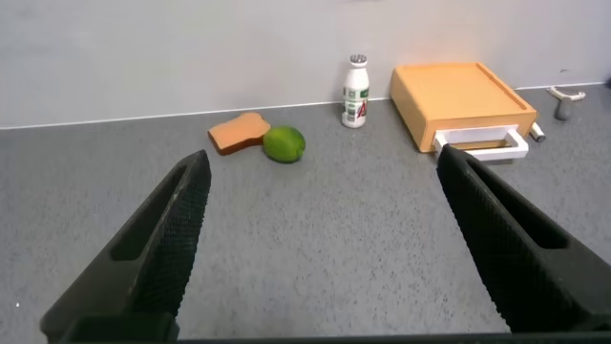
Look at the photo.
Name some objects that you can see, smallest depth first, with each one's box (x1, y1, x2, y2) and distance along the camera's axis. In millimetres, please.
1. green lime: [263, 126, 306, 162], 550 mm
2. white bottle: [342, 54, 369, 128], 586 mm
3. wooden drawer box: [390, 62, 537, 152], 587 mm
4. bread slice: [208, 112, 270, 155], 630 mm
5. peeler with gray handle: [548, 86, 586, 121], 643 mm

